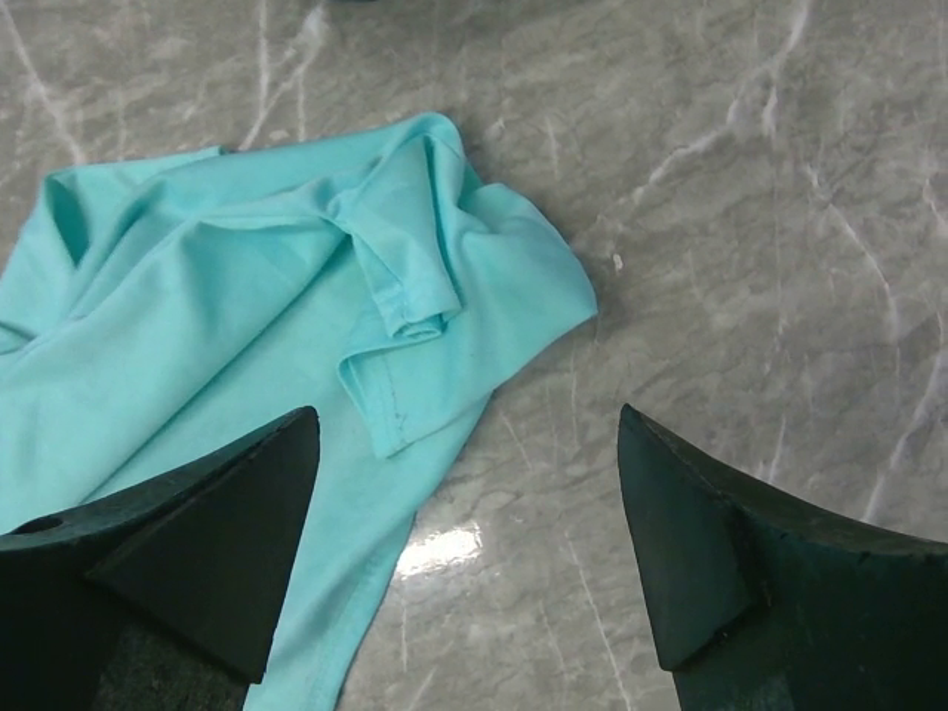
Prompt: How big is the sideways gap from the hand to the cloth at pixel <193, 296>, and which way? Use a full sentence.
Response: The side offset from the fingertips to the cloth at pixel <193, 296> works out to 11.7 centimeters to the left.

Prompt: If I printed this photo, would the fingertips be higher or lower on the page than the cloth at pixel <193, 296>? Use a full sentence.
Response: In the photo, the fingertips appear lower than the cloth at pixel <193, 296>.

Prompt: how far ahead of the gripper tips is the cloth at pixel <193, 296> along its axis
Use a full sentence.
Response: For the fingertips to be even with the cloth at pixel <193, 296>, the arm must advance 8.9 centimeters.

